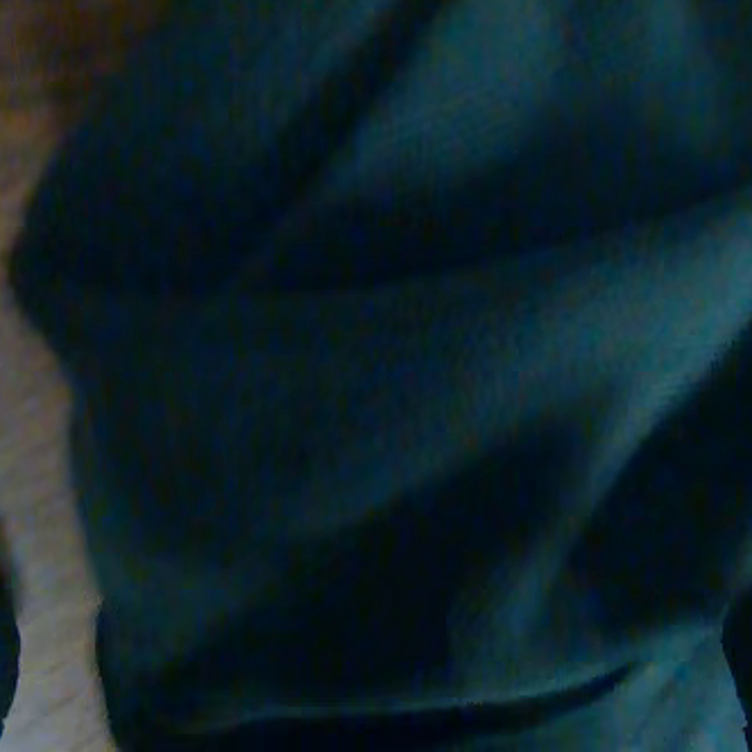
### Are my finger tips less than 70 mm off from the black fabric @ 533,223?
yes

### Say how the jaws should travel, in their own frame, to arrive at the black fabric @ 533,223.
right 22 mm; up 44 mm; forward 23 mm

